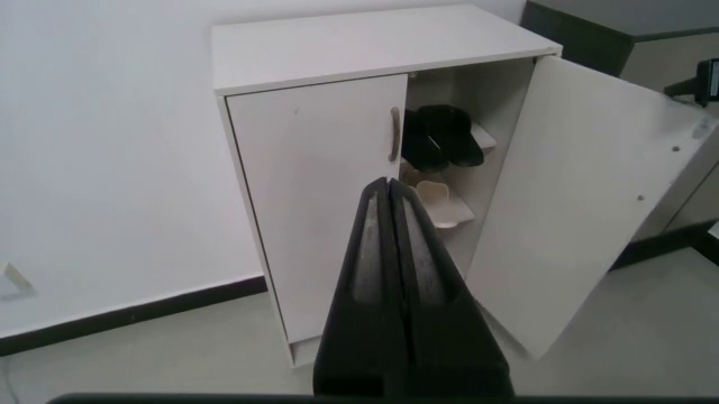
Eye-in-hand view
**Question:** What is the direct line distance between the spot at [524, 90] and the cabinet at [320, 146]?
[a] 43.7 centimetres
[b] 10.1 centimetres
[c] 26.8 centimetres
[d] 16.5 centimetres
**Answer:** [a]

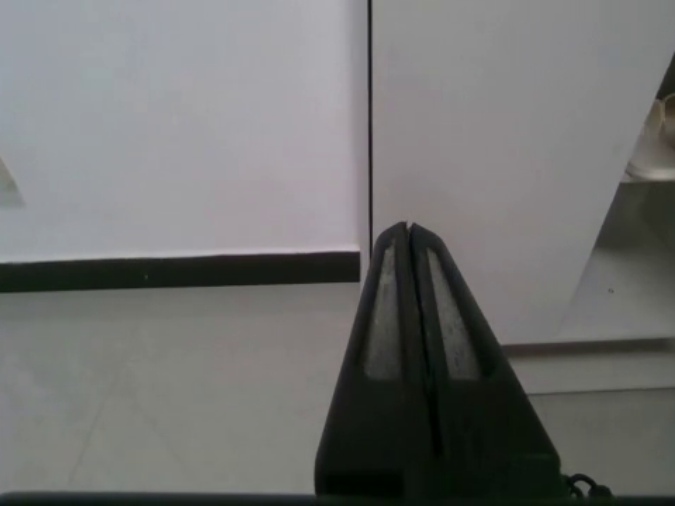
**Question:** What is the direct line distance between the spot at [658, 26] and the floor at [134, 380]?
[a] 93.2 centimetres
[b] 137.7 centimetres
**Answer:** [a]

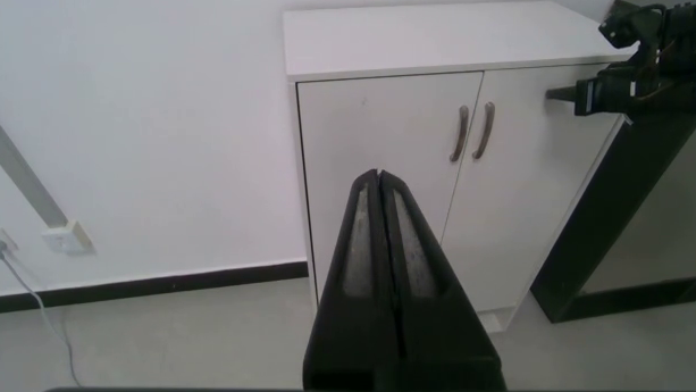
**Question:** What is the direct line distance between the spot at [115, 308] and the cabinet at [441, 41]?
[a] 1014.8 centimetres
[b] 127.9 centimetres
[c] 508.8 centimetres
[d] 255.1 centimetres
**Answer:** [b]

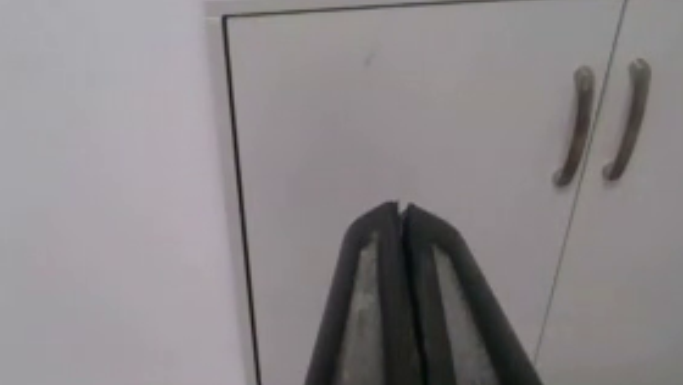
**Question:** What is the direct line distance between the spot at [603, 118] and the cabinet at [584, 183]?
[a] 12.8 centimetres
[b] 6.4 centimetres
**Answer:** [b]

